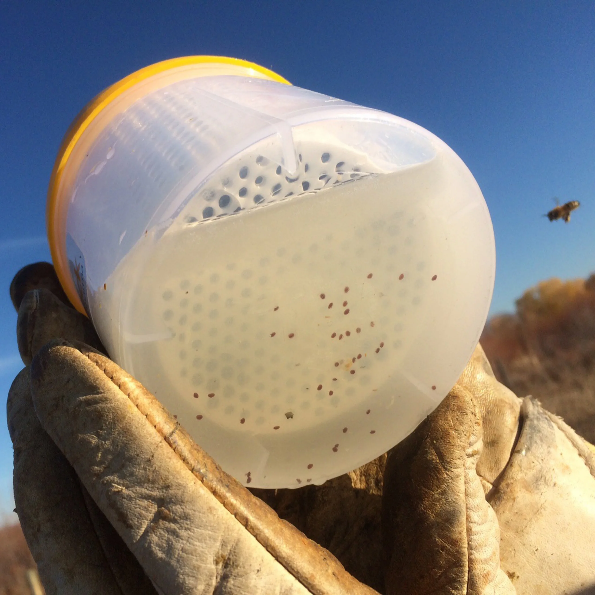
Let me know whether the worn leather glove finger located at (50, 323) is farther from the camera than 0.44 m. No.
